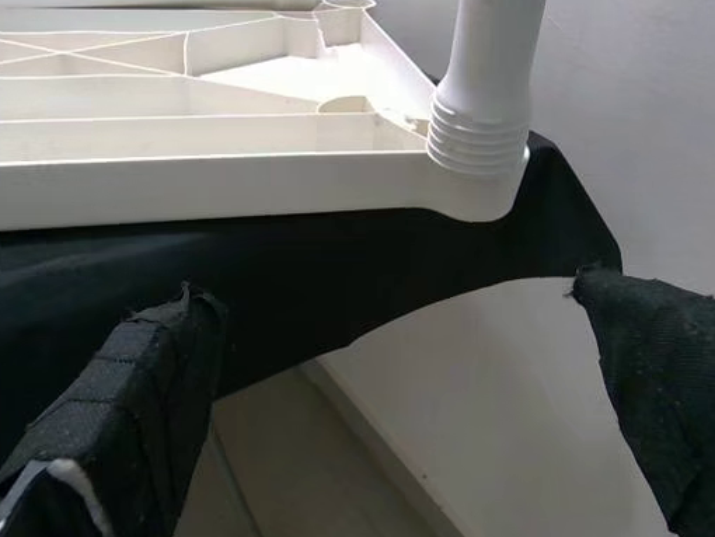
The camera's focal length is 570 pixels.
Camera distance of pixel <652, 84>?
A: 25 cm
B: 69 cm
C: 42 cm
D: 113 cm
Answer: C: 42 cm
Camera distance of pixel <456, 167>?
A: 57 cm
B: 29 cm
Answer: B: 29 cm
Camera distance of pixel <135, 341>?
A: 24 cm
B: 8 cm
C: 14 cm
D: 43 cm
Answer: B: 8 cm
Camera distance of pixel <330, 258>?
A: 16 cm
B: 30 cm
Answer: B: 30 cm
Camera distance of pixel <403, 405>?
A: 251 cm
B: 147 cm
C: 429 cm
D: 86 cm
Answer: D: 86 cm
Camera distance of pixel <627, 51>?
A: 42 cm
B: 26 cm
Answer: A: 42 cm
